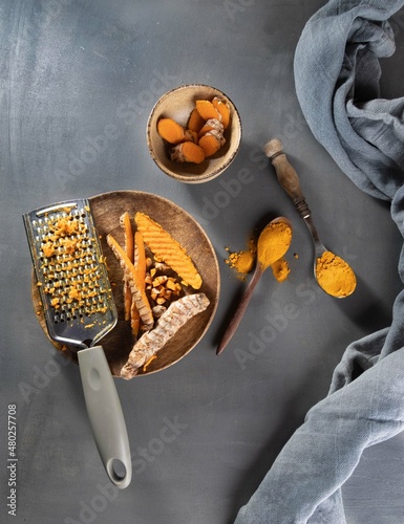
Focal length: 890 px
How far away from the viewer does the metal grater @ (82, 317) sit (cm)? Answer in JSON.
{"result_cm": 80.8}
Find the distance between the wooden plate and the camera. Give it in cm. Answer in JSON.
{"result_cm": 84.4}
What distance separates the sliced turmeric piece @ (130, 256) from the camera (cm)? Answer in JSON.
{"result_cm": 83.5}
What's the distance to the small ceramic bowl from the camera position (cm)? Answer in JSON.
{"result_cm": 84.5}
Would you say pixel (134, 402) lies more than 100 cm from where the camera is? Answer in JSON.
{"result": false}
